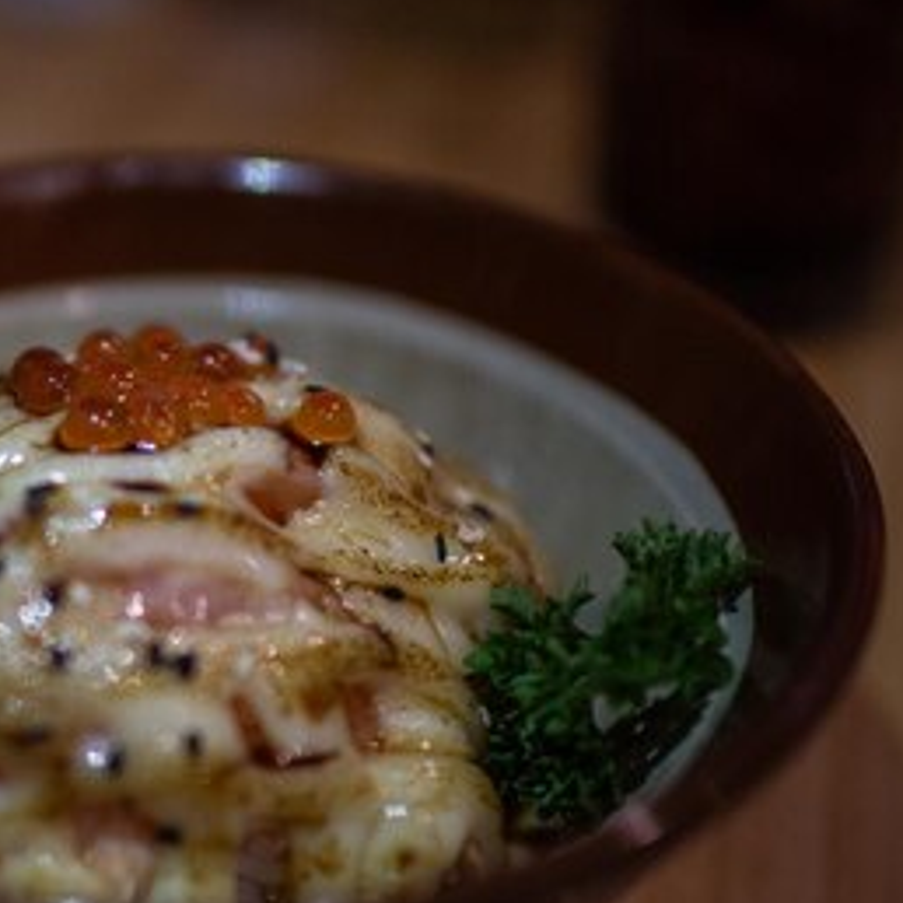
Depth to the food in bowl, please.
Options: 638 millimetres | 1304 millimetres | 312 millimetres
312 millimetres
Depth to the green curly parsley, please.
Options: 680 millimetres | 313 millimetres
313 millimetres
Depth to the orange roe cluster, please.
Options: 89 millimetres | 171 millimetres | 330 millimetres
330 millimetres
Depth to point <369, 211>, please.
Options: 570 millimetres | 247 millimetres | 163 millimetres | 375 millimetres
375 millimetres
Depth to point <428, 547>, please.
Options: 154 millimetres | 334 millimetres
334 millimetres
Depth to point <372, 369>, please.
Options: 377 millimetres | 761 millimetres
377 millimetres
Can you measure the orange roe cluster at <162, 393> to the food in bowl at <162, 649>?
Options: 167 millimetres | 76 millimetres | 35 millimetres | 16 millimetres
35 millimetres
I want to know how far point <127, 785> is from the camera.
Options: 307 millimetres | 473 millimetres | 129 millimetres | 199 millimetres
307 millimetres
